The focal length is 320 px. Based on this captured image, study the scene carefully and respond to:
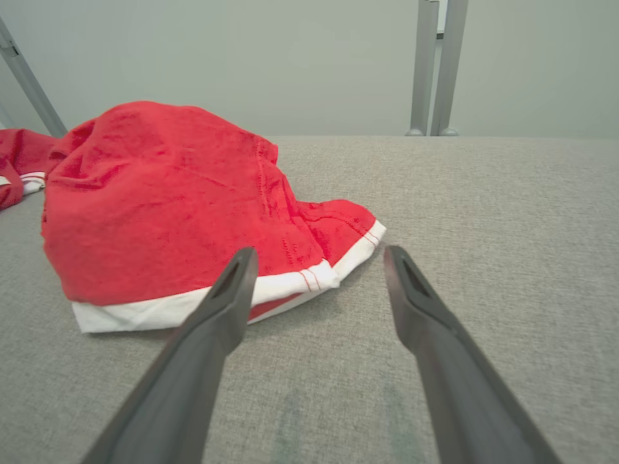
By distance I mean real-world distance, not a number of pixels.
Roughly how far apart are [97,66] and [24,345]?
79.7 centimetres

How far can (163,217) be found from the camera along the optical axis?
17.3 cm

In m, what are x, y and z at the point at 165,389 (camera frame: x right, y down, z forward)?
(-0.028, 0.030, 0.061)

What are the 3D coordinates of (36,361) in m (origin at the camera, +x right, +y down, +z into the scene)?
(-0.170, 0.081, 0.192)

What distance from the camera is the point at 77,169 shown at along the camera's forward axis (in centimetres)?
20.3

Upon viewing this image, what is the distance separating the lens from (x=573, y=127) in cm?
57.8

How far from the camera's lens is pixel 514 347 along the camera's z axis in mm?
159

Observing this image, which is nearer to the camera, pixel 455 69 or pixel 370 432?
pixel 370 432

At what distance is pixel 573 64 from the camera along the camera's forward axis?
51.7 cm

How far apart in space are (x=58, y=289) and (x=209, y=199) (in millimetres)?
153

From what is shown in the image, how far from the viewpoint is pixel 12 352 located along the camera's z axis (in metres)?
0.200

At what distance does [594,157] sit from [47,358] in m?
0.466

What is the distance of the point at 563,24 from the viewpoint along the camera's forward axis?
19.21 inches

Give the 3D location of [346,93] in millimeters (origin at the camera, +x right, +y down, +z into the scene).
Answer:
(78, -285, 653)

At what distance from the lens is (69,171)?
0.199 metres

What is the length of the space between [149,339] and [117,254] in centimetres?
5.6

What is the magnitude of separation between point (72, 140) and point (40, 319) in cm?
12.9

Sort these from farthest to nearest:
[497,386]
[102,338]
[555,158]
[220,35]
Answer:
[220,35] > [555,158] > [102,338] > [497,386]

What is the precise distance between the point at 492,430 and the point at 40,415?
222 mm

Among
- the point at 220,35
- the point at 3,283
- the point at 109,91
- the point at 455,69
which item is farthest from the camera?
the point at 109,91

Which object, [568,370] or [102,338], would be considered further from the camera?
[102,338]

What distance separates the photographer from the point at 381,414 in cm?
14.6

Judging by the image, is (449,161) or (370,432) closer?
(370,432)
